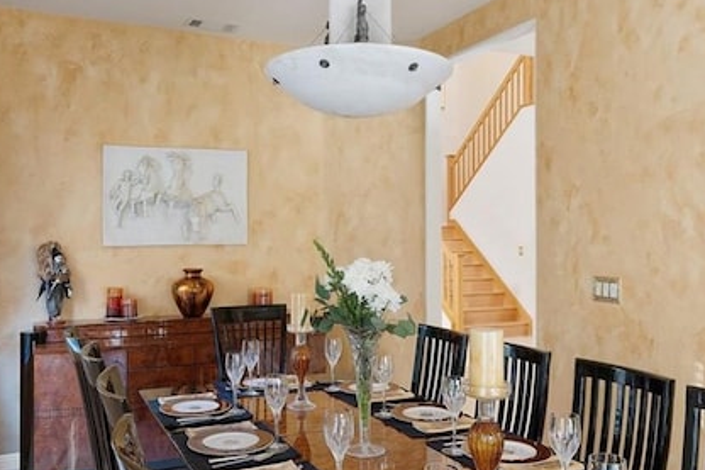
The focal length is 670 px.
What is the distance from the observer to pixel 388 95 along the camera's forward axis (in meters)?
2.35

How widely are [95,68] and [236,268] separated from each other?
1647 millimetres

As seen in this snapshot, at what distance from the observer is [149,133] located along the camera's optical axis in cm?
468

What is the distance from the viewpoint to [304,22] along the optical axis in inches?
183

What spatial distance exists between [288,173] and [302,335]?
2511 millimetres

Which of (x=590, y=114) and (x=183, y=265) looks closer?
(x=590, y=114)

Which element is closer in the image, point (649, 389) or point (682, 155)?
point (649, 389)

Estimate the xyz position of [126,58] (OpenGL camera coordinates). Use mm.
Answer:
(-1543, 1195, -4635)

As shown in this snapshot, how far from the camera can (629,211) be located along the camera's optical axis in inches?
129

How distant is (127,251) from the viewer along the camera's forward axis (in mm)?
4573

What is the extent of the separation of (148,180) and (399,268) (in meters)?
1.96

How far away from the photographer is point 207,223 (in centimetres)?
480

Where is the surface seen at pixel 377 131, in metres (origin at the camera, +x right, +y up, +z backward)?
(0.19, 0.79, -5.22)

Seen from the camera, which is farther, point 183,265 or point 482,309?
point 482,309

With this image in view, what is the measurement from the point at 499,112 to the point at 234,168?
4.62 m

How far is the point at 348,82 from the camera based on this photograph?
2.26m

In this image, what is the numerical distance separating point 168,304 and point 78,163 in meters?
1.11

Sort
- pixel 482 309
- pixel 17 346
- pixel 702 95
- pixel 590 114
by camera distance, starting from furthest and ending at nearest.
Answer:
1. pixel 482 309
2. pixel 17 346
3. pixel 590 114
4. pixel 702 95

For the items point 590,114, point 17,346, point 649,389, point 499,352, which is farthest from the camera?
point 17,346

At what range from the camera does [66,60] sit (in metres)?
4.47

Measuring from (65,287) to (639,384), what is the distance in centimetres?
349

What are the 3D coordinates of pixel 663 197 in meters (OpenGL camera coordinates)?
(1.44, 0.17, -3.10)

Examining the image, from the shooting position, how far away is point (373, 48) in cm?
214
